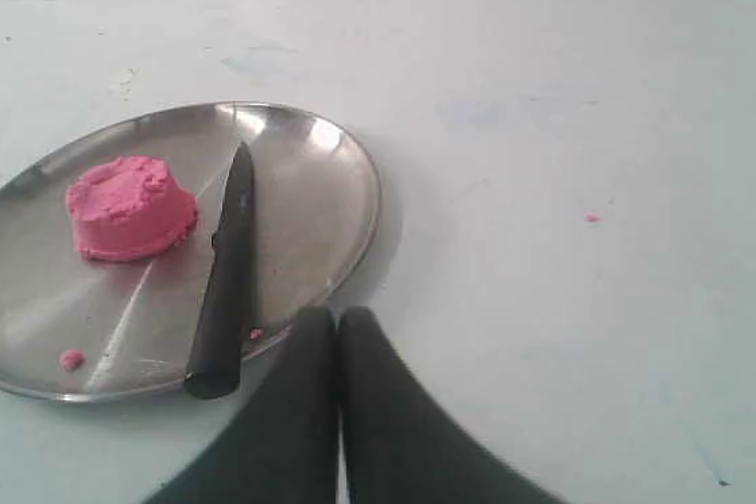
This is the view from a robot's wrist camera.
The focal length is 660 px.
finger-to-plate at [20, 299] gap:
30 cm
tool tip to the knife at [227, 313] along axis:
18 cm
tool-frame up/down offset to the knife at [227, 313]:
10 cm down
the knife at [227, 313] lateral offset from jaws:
5 cm to the left
